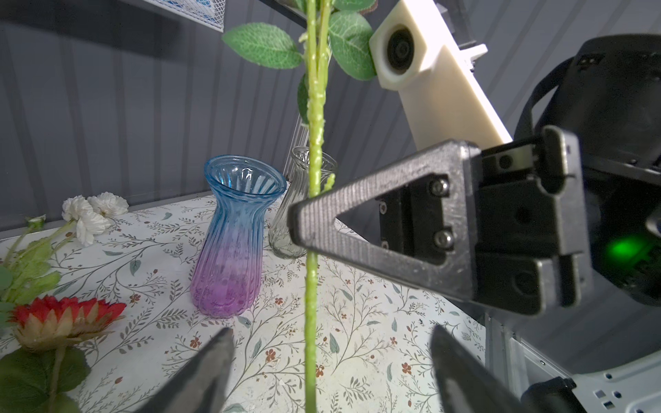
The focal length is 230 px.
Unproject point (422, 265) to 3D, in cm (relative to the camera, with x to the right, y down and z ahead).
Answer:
(3.9, 2.3, 9.9)

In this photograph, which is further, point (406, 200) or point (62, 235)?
point (62, 235)

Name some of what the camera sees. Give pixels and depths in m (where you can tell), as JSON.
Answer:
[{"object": "red bloom", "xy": [64, 314], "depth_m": 0.245}, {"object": "white flower", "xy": [89, 213], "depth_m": 0.345}, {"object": "blue-to-purple glass vase", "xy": [231, 242]}, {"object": "clear glass vase", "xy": [283, 231]}]

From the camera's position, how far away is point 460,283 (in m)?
0.10

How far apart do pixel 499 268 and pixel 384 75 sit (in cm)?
11.0

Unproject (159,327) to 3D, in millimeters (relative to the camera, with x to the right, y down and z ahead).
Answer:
(-241, 158, 325)

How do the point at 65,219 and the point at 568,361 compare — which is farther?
the point at 568,361

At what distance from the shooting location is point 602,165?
0.12 metres

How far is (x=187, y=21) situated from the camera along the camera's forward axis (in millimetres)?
418

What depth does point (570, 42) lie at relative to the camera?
1.411 feet

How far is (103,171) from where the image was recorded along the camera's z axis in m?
0.43

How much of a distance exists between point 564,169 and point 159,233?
0.56 meters

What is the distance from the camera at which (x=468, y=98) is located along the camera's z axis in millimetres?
118

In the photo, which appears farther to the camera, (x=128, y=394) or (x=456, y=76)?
(x=128, y=394)

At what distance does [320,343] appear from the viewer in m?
0.39

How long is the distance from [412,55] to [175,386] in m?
0.16

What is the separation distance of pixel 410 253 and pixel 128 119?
542mm

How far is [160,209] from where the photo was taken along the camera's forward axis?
0.50m
